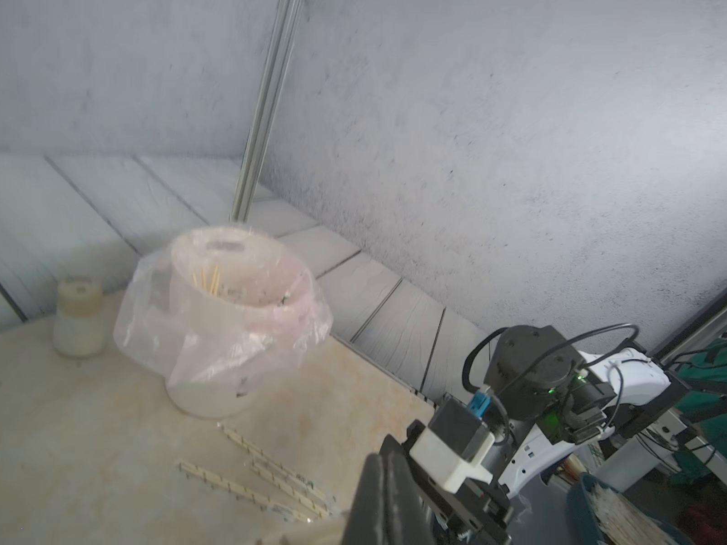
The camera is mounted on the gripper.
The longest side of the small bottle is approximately 12.0 centimetres.
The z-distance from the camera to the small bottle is 44.8 centimetres.
